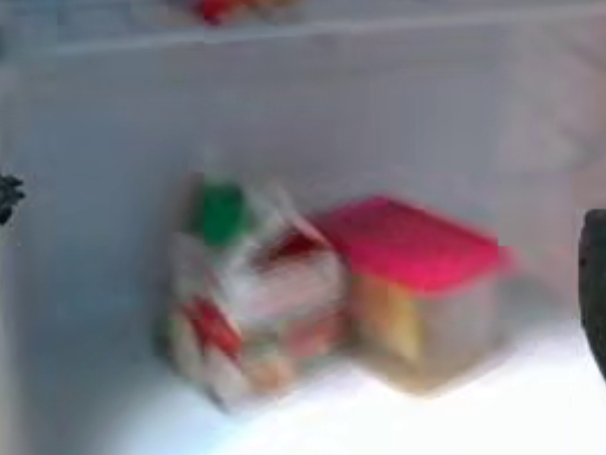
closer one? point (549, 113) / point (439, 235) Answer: point (439, 235)
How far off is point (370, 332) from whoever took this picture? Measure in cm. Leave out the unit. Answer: 45.6
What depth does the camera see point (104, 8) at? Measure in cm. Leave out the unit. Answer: 42.4
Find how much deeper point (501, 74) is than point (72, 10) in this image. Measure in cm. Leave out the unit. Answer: 10.3
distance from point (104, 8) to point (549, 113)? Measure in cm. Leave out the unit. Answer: 27.0
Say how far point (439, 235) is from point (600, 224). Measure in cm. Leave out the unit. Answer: 37.2
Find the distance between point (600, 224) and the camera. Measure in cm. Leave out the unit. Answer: 10.2
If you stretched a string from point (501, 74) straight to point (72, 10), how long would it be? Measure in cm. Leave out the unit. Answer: 24.2
